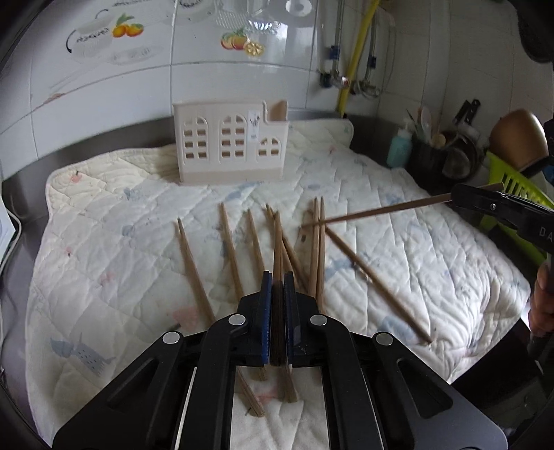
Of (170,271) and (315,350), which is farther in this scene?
(170,271)

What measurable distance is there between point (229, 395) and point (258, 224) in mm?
234

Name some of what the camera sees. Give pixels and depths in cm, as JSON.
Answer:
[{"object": "cream holder", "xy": [230, 143], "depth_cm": 31.9}, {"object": "quilted mat", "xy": [398, 242], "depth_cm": 26.9}]

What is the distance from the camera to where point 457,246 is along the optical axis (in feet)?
0.886

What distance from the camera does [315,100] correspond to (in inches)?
19.54

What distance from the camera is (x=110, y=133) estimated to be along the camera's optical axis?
281 mm

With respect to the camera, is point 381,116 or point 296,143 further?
point 381,116

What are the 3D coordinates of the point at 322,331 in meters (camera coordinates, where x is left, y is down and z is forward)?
(-0.016, 0.041, 0.073)

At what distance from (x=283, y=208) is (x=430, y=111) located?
0.673 m

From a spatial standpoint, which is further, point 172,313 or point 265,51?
point 265,51

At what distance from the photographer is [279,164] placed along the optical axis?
37.1cm

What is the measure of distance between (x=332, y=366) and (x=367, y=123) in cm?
72.6

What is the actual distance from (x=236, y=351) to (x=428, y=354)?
189mm

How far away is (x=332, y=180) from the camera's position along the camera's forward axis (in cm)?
40.7

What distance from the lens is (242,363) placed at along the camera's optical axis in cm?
6.7

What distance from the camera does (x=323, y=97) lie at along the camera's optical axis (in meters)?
0.501

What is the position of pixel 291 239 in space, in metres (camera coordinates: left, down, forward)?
(-0.015, 0.018, 0.258)

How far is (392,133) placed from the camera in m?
0.605
